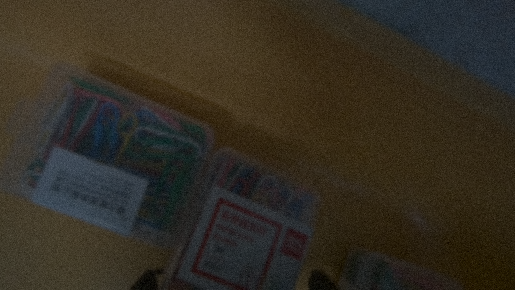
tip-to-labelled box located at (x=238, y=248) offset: 0.3 cm right / 1.9 cm up / 0.2 cm forward
